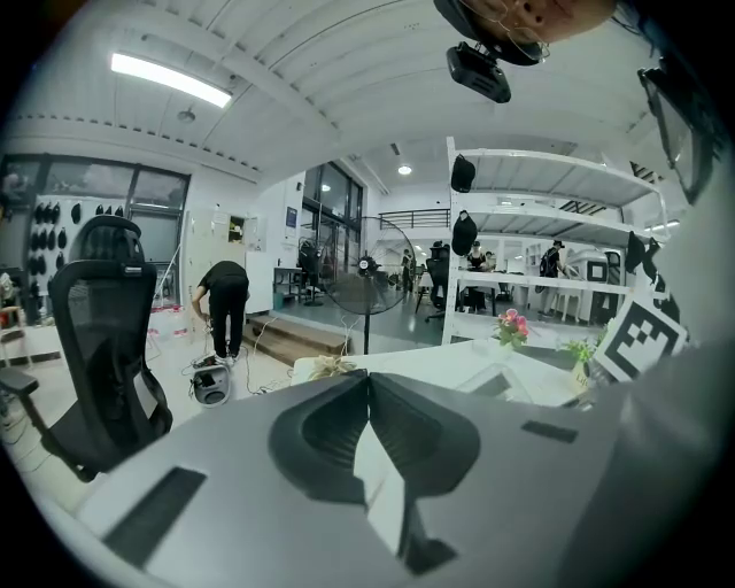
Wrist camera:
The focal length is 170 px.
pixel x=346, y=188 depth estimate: 5.81 m.
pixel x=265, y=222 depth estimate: 2.79 m.
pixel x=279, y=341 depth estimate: 2.02 m.
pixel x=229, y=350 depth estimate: 1.59 m.
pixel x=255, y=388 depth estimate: 1.30 m.
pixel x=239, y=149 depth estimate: 1.83 m.
